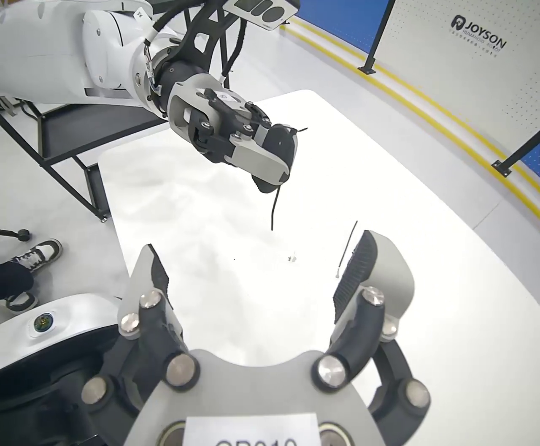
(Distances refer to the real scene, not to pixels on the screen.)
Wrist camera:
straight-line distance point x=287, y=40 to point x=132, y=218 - 235.3cm.
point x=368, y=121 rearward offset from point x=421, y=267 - 97.5cm.
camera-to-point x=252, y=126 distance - 18.6cm.
